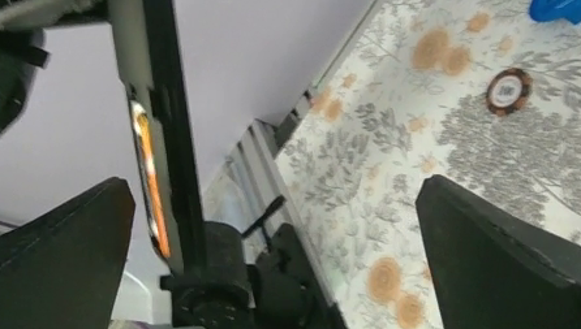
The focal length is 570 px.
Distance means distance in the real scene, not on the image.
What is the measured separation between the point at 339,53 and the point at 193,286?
34.4cm

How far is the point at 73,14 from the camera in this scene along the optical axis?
198 mm

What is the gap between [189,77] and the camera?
0.731 metres

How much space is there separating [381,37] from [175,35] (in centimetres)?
49.4

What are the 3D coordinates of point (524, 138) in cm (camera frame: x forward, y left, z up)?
(41.6, -17.1, 2.0)

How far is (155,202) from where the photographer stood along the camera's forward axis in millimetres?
165

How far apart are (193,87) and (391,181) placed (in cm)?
33.4

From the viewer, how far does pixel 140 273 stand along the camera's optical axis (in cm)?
46.3

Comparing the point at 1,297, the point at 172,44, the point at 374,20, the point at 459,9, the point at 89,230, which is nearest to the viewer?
the point at 1,297

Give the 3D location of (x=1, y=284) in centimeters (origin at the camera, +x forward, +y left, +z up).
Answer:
(8.1, 4.2, -1.7)

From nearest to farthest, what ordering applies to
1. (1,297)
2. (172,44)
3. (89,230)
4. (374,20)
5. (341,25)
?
(1,297) → (89,230) → (172,44) → (374,20) → (341,25)

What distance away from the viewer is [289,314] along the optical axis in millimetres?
525

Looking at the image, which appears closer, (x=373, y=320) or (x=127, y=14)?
(x=127, y=14)

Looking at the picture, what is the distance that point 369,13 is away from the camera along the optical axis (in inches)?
26.39

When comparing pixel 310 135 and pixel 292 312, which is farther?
pixel 310 135

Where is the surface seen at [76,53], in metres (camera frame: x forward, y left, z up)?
(0.667, 0.260, 0.134)

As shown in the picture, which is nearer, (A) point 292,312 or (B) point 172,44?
(B) point 172,44

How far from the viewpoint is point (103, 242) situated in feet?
0.411

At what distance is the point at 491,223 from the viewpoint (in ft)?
0.351

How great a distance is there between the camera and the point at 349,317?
0.508 metres

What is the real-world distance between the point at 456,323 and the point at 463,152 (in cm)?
35.7

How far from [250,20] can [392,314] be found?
16.16 inches

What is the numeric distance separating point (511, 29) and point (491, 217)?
1.305 feet
